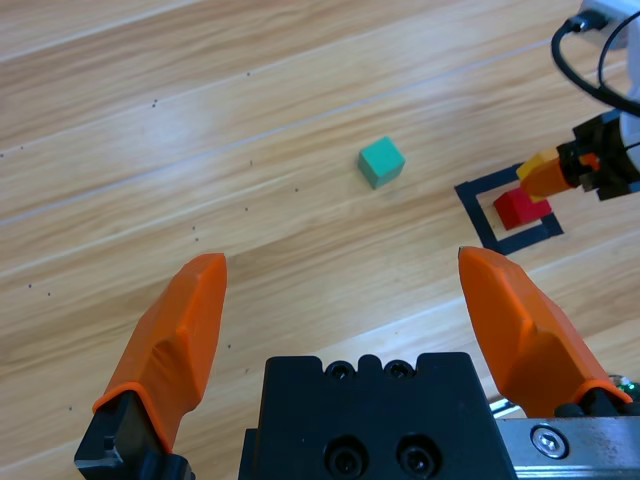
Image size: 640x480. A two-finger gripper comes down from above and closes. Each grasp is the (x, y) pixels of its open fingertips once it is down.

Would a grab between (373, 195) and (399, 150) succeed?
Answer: Yes

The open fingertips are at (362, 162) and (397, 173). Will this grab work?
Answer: No

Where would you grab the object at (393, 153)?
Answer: [[345, 164], [414, 171]]

